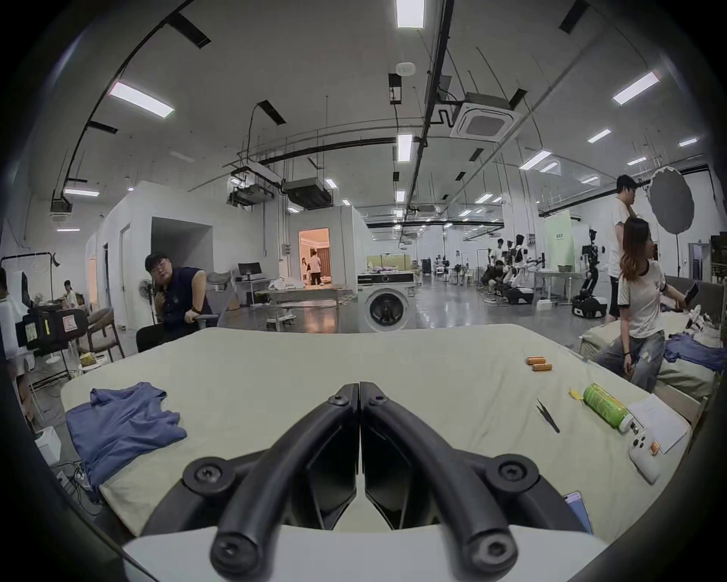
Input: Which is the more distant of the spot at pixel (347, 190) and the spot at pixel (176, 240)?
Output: The spot at pixel (347, 190).
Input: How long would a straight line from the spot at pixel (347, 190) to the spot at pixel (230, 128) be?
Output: 18.5ft.
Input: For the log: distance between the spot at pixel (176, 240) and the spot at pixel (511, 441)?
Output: 25.8ft.
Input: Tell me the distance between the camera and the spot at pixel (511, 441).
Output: 1.0ft.
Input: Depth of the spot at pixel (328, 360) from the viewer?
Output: 2.6ft.
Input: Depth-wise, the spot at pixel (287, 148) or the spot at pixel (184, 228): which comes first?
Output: The spot at pixel (184, 228).
